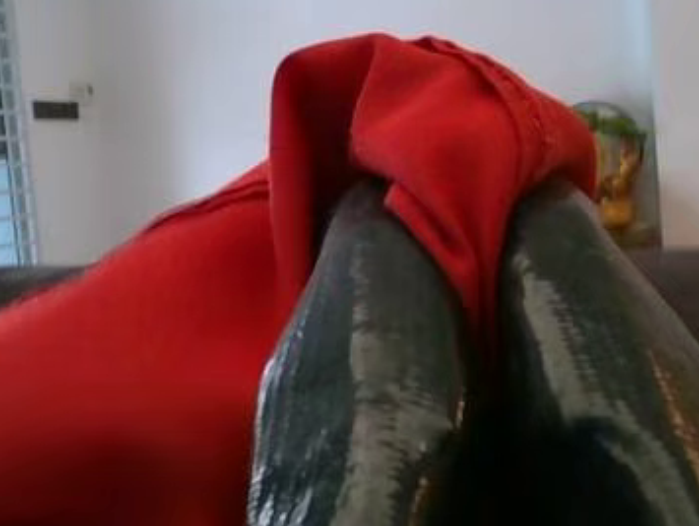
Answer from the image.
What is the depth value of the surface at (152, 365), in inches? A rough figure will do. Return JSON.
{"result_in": 3}

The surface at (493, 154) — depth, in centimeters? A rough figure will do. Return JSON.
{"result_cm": 7}

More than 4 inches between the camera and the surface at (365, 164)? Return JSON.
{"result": false}

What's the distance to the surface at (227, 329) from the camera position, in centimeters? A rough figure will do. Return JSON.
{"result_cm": 9}

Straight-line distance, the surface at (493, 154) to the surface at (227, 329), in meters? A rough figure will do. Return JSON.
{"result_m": 0.04}

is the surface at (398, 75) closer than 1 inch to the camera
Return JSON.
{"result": false}

